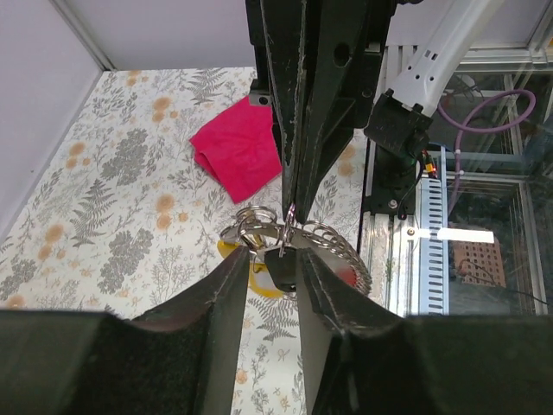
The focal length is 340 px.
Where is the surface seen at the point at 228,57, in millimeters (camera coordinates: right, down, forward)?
(-125, -386, 834)

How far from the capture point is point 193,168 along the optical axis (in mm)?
675

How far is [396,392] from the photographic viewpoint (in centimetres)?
3.7

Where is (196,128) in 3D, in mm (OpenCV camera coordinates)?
(-177, -181, 725)

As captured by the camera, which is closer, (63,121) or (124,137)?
(124,137)

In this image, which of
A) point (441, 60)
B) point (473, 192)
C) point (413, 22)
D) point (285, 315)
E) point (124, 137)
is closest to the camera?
point (441, 60)

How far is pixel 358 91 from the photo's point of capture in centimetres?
19.0

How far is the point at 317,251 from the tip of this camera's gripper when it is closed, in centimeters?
4.1

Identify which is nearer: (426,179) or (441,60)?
(441,60)

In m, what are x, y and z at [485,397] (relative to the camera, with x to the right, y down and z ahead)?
(0.018, 0.016, 0.029)

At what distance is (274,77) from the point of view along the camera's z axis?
0.518ft

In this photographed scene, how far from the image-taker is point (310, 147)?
161mm

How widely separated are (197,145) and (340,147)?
509 mm

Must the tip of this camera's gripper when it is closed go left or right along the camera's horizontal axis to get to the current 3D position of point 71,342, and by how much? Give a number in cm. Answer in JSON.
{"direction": "left", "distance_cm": 1.6}

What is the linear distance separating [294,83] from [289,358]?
41.7cm

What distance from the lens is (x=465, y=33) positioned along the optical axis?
16.06 inches

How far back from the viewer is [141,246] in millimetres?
611

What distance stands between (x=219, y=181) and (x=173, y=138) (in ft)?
0.56

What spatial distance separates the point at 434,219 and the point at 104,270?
0.57 metres

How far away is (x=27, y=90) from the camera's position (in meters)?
0.73

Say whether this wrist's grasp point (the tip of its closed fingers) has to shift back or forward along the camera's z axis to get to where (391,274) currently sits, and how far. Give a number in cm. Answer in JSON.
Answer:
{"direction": "forward", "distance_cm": 35.7}

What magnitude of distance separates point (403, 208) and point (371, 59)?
40.4cm

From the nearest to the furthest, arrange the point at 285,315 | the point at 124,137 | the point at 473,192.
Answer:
the point at 285,315 → the point at 473,192 → the point at 124,137

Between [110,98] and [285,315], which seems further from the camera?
[110,98]

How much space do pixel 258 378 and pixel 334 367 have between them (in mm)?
467

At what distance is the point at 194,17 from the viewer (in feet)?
2.48

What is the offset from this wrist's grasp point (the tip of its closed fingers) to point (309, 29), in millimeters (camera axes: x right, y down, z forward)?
(18, -101, 2)
